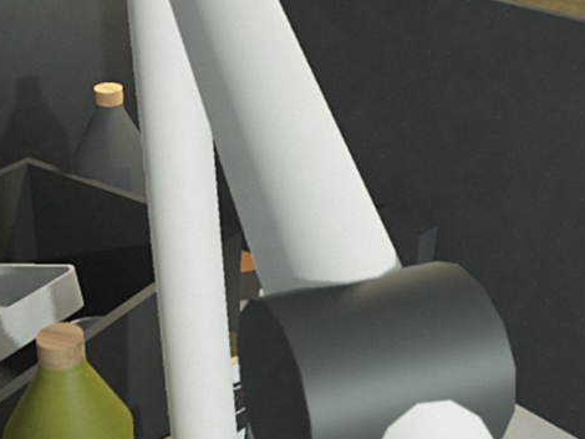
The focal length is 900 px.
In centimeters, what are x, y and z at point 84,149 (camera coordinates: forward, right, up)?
(99.0, -23.3, 7.8)

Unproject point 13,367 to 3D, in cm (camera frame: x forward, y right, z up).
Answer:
(103.2, -32.4, -17.2)

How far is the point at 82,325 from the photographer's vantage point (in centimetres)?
97.6

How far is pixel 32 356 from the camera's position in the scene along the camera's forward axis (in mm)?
1052

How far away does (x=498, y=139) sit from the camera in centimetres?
72.3

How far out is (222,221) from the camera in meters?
1.026

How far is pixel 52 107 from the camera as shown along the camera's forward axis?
1315mm

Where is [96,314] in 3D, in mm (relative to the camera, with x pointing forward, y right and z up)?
(1058, -233, -112)

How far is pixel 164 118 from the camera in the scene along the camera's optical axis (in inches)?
21.58

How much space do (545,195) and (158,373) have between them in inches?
15.14

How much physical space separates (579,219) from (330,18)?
11.19 inches

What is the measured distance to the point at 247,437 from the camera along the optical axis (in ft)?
3.015

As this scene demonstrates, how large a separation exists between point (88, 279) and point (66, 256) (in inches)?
1.52

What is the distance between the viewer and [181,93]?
1.791 ft

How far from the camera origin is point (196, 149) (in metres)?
0.558
